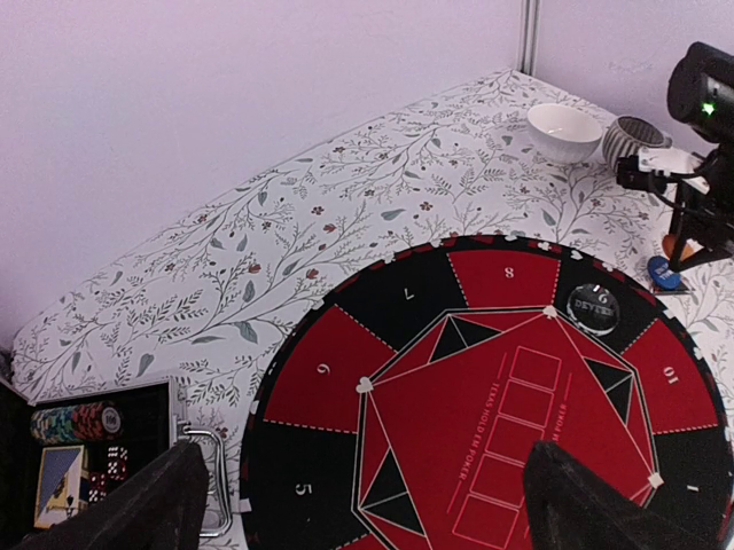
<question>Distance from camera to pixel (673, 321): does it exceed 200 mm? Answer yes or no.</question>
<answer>Yes.</answer>
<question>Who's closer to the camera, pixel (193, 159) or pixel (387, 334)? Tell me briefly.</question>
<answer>pixel (387, 334)</answer>
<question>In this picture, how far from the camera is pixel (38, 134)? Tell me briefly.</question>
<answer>335 mm, roughly.</answer>
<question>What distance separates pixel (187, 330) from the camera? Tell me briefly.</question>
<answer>408 mm.</answer>
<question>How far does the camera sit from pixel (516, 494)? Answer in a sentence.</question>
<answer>It's about 266 mm away.</answer>
